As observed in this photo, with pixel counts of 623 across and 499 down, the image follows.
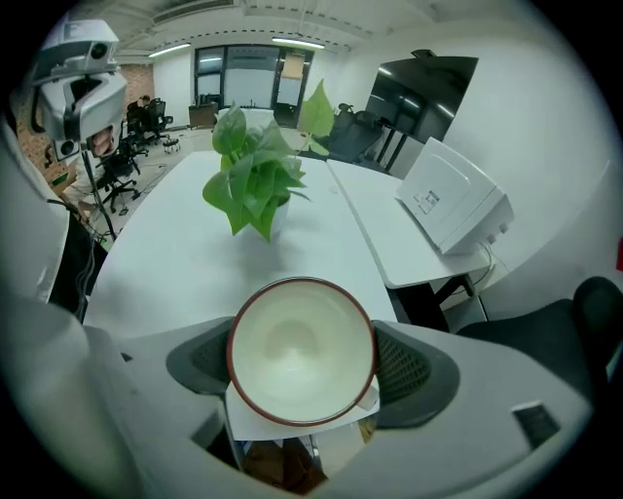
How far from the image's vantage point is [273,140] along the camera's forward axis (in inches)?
5.35

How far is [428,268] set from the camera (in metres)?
0.319

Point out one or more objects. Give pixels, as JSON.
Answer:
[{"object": "cup", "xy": [302, 351]}, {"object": "white box", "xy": [452, 211]}]

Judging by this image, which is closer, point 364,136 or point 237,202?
point 237,202

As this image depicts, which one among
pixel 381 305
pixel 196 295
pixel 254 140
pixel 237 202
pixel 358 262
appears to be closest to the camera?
pixel 237 202

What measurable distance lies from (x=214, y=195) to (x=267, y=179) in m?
0.054

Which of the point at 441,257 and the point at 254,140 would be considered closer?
the point at 254,140

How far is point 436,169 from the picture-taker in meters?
0.329

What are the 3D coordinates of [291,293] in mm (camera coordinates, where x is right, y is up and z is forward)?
(-11, -28, 86)

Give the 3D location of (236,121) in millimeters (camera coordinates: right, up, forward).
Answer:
(-86, 149, 131)

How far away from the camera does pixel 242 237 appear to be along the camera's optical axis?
0.893ft

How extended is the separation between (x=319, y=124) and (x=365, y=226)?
0.258 metres

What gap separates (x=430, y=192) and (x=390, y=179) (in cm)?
34.5

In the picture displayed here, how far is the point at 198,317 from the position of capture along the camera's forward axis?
0.562 feet

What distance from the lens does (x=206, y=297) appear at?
0.628 feet

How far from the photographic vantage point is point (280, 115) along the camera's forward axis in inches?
140.54

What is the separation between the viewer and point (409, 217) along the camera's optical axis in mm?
449

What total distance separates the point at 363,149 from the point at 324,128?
1.355 meters
